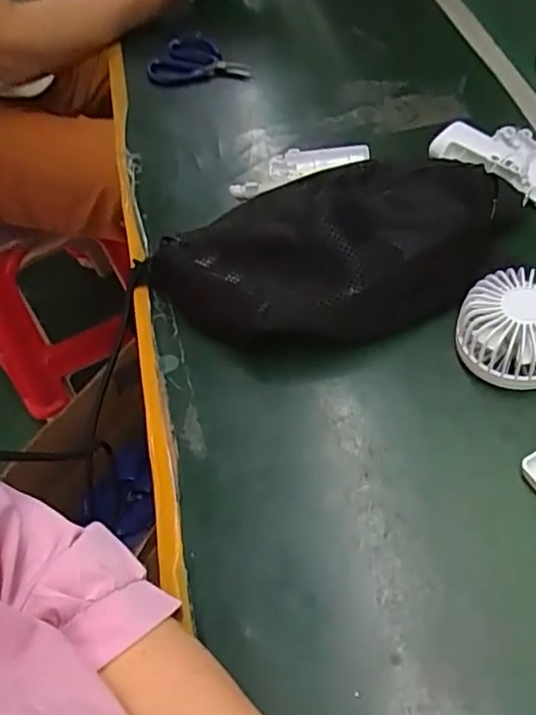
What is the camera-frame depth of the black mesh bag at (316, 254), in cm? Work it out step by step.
Edge pixels: (135, 282), (497, 193)
Real size across the line of sight ~ 29.3 cm
Size in pixels = sqrt((497 - 135)**2 + (282 - 193)**2) = 373 px
Focal length ~ 610 px
Depth = focal length * real size / size in pixels = 610 * 29.3 / 373 = 47.9 cm
